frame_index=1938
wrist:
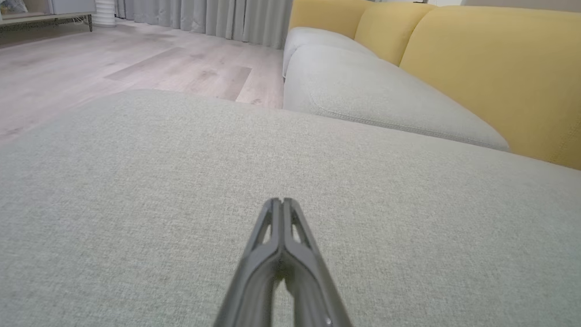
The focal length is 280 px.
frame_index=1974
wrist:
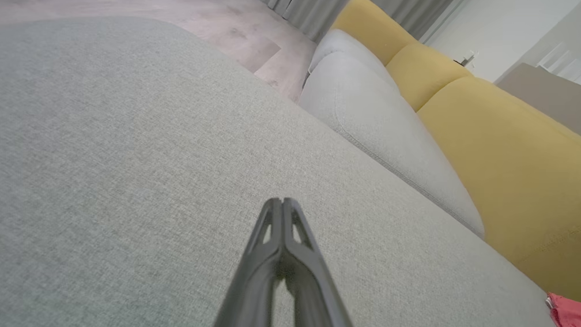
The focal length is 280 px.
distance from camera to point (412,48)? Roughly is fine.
238 cm
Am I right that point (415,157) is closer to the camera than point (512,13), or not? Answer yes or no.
yes
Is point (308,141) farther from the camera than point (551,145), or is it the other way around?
point (551,145)
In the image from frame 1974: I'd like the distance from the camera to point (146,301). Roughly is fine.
13 cm
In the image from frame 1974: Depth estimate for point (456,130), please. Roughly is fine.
124 cm
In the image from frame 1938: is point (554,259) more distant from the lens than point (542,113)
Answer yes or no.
no
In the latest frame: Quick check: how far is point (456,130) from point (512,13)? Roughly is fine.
143 cm
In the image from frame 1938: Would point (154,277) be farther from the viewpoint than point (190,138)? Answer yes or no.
no
